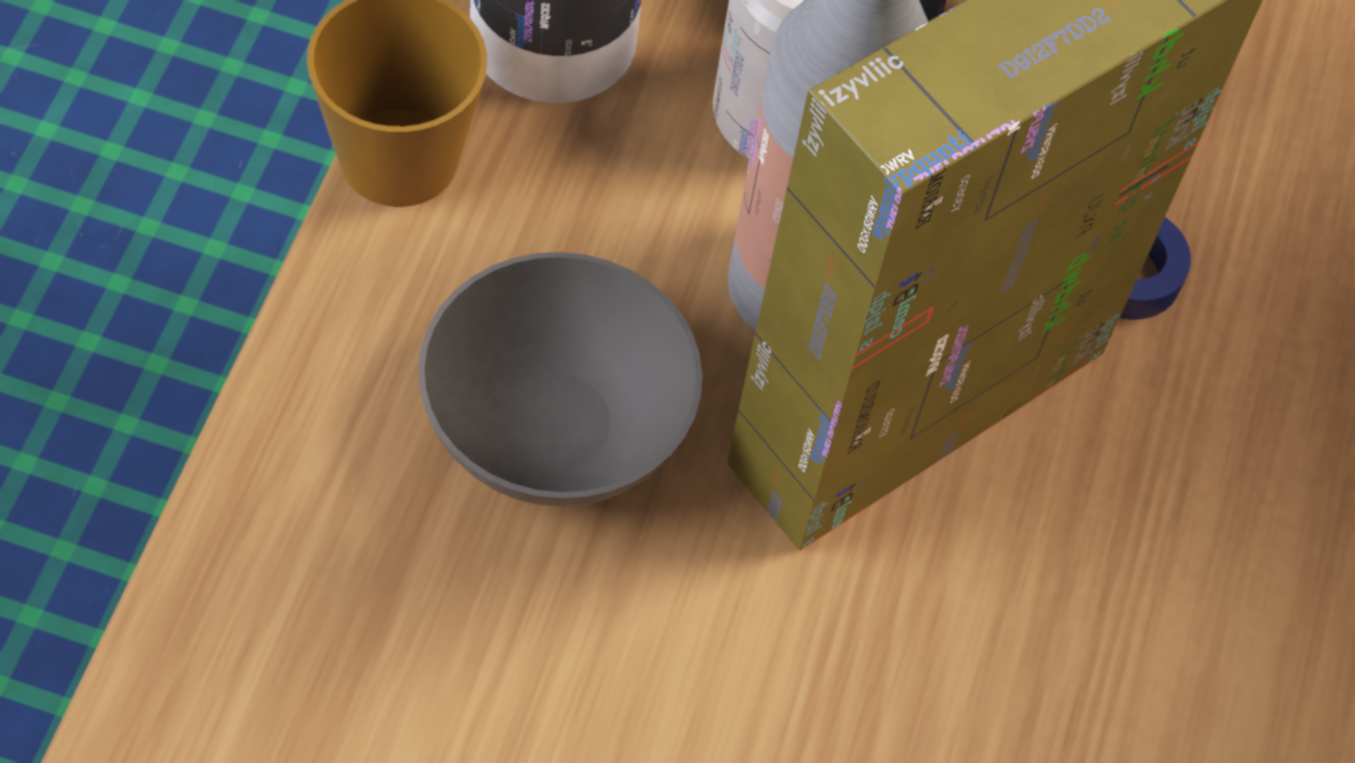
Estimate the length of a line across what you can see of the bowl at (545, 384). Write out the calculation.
Real size ≈ 12.9 cm
Endpoints: (441, 443), (678, 311)
Size in pixels = sqrt((678 - 441)^2 + (443 - 311)^2) = 271 px
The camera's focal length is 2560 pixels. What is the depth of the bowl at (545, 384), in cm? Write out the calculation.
Distance = focal length * real size / size in pixels = 2560 * 12.9 / 271 = 121.9 cm
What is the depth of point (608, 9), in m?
1.27
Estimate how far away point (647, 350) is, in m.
1.23
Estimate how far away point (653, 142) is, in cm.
132.1
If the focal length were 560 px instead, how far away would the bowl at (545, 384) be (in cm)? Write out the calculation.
Distance = focal length * real size / size in pixels = 560 * 12.9 / 271 = 26.7 cm
